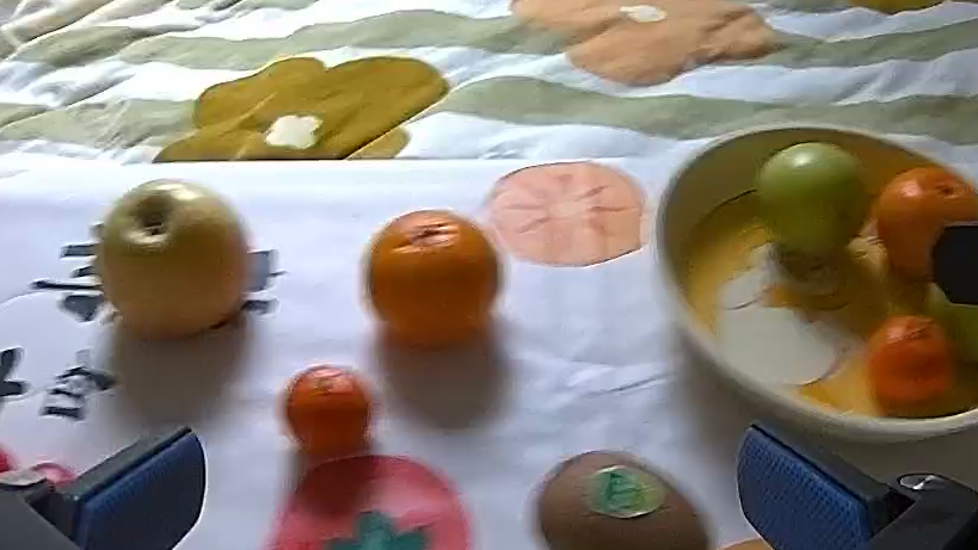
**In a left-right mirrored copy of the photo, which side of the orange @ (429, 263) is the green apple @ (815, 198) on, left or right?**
left

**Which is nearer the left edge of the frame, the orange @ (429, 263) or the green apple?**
the orange

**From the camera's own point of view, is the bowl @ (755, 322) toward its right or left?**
right

